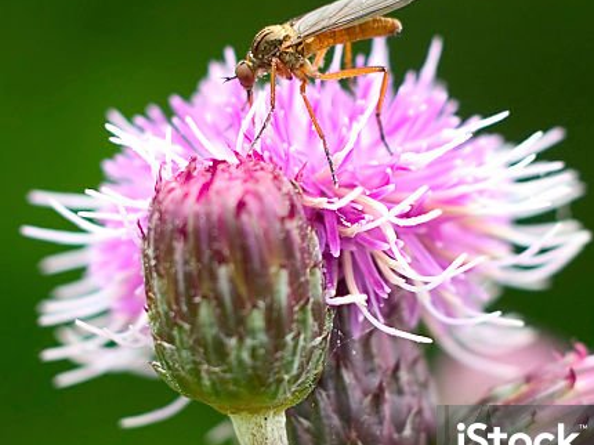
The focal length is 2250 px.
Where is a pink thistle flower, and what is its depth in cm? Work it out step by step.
Pixel: (359, 224)
Edge pixels: (24, 232), (580, 194)
Size in pixels = √((580 - 24)² + (232 - 194)²) = 557 px
Physical size ≈ 2.3 cm
Distance from the camera = focal length · physical size / size in pixels = 2250 · 2.3 / 557 = 9.3 cm
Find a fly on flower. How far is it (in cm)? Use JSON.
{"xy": [317, 40], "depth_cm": 9.4}
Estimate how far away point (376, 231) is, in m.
0.090
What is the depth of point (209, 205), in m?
0.081
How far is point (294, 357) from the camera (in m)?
0.082
